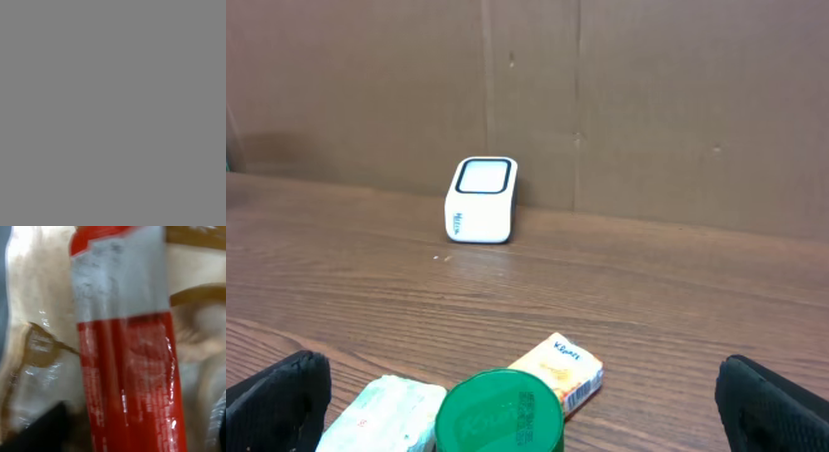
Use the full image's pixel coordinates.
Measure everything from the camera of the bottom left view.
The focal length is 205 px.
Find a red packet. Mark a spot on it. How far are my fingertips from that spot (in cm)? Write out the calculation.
Where the fingertips would meet: at (137, 411), depth ≈ 9.5 cm
Red packet: at (127, 351), depth ≈ 6.7 cm
Ahead = object depth − fingertip depth = 6.7 − 9.5 = -2.8 cm
Right of the fingertips ≈ -0.3 cm
Down from the fingertips ≈ -3.0 cm
Straight-line distance = √(ahead² + right² + down²) = √((-2.8)² + (-0.3)² + (-3.0)²) = 4.1 cm
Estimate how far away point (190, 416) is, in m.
0.087
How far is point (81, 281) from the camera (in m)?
0.069
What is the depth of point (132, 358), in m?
0.066
